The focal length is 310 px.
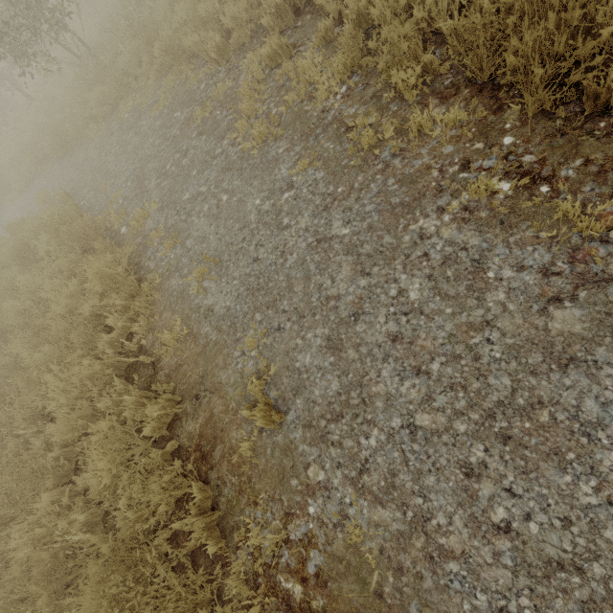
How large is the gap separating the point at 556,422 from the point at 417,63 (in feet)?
11.8

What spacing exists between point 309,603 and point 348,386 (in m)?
1.49

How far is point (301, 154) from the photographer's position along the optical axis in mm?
3934

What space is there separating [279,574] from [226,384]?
5.34 ft

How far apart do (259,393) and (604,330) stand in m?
2.56

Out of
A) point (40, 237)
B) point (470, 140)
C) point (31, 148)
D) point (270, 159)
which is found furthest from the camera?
point (31, 148)

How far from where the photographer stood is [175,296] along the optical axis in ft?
14.0

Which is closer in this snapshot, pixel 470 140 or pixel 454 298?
pixel 454 298

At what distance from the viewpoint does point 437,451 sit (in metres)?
2.05

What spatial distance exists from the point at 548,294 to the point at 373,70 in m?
3.43

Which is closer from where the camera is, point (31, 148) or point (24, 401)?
point (24, 401)

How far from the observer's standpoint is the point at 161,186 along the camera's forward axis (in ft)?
19.0

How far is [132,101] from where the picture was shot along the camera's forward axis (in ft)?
29.1

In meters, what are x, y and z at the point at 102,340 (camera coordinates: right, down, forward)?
(-2.89, 0.48, 4.33)

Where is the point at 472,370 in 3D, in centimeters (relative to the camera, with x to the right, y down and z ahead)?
(114, 44, 211)

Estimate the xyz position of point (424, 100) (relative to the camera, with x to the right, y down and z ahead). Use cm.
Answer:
(123, -215, 319)

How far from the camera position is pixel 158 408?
330cm

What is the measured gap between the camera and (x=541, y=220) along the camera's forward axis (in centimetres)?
221

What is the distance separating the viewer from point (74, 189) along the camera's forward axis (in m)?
8.78

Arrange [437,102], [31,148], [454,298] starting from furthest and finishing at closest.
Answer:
[31,148], [437,102], [454,298]

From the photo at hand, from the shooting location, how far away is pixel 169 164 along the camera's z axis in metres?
5.97

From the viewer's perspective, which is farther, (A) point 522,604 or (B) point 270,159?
(B) point 270,159

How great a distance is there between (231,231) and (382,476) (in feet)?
11.0
